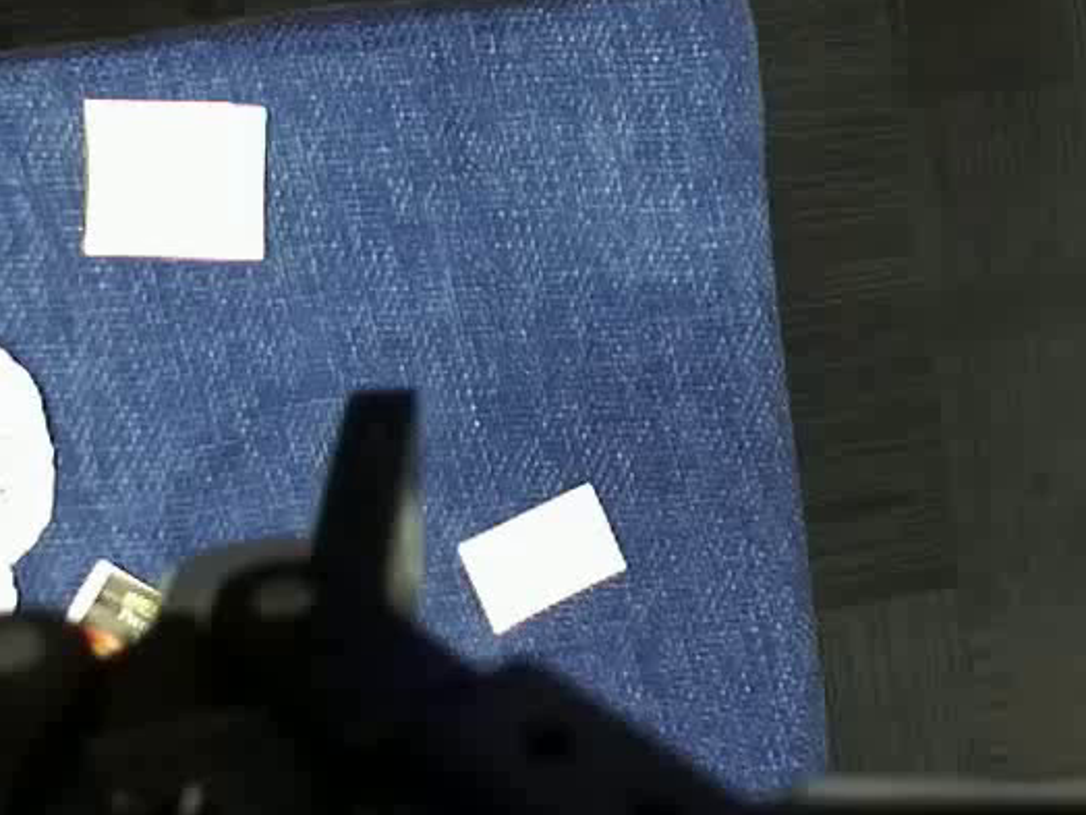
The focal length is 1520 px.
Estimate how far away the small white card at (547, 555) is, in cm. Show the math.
Real size ≈ 5.9 cm
Endpoints: (474, 591), (610, 525)
Size in the image = √((610 − 474)² + (591 − 525)²) = 151 px
Distance from the camera = focal length × real size ÷ size in the image = 1520 × 5.9 ÷ 151 = 59.4 cm
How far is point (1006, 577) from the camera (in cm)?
144.4
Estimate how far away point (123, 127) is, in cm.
55.7
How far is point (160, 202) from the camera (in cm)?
56.1
